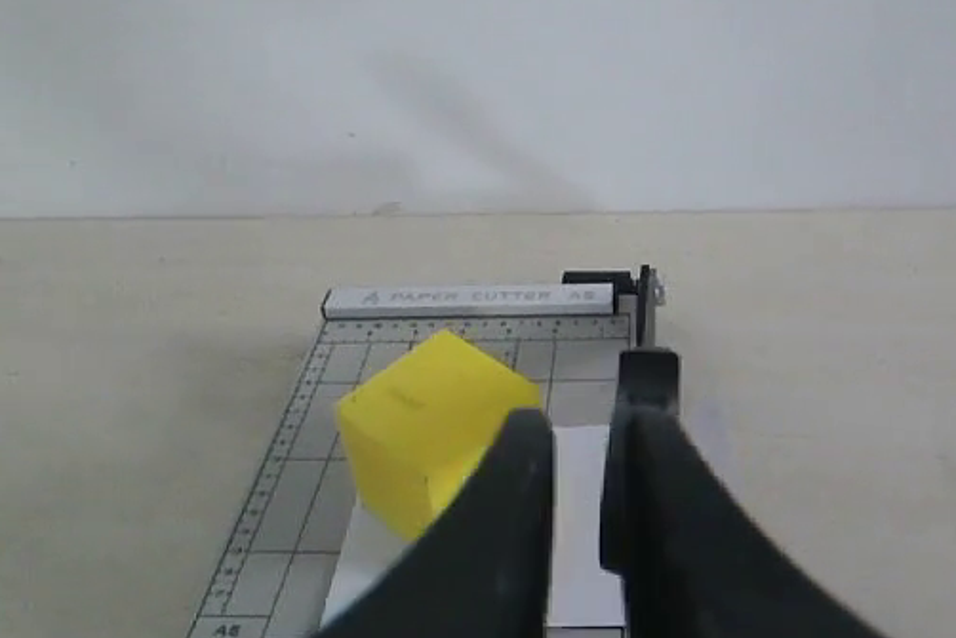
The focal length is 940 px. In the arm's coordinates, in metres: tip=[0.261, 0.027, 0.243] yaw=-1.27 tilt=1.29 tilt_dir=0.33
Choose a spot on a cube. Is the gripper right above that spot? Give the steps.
Cube: at (419, 425)
Where the gripper would land: below the image
Offset right in the image ≈ -0.082 m
Offset up in the image ≈ 0.178 m
Image right, in the arm's axes = (cos(yaw), sin(yaw)) = (cos(-1.27), sin(-1.27)) = (0.296, -0.955)
Image up, in the arm's axes = (-sin(yaw), cos(yaw)) = (0.955, 0.296)
Move = offset right × image right + offset up × image up = -0.082 × (0.296, -0.955) + 0.178 × (0.955, 0.296) = (0.146, 0.131) m
New position = tip + move = (0.261, 0.027) + (0.146, 0.131) = (0.407, 0.158) m
Distance to move = √(0.146² + 0.131²) = 0.196 m
Lined up (within 0.02 m)? 0.196 ≥ 0.02, so no
